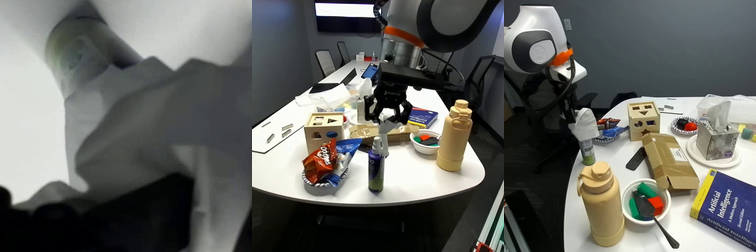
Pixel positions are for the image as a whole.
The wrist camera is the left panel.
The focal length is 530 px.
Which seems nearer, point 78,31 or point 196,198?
point 196,198

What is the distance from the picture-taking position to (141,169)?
15.4 cm

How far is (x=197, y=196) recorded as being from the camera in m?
0.147

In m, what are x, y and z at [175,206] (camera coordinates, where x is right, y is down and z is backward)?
(0.013, 0.022, -0.144)

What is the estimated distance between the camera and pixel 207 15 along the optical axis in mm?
392

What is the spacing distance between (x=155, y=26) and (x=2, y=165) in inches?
6.05

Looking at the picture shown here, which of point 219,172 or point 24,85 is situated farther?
point 24,85

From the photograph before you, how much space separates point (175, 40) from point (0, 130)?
0.478 feet

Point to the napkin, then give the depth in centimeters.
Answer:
(167, 127), 15.5 centimeters

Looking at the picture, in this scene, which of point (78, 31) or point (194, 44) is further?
point (194, 44)

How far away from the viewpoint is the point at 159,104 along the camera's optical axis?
158mm

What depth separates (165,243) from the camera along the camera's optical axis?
0.144 m

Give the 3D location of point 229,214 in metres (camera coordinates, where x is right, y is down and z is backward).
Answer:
(0.028, 0.024, -0.146)

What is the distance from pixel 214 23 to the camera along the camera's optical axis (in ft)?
1.301

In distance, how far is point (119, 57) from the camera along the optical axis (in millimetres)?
273

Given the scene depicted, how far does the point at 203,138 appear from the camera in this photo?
15.2 cm

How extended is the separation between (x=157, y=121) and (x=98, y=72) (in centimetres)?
11.5

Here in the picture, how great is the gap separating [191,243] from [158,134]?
0.104 ft
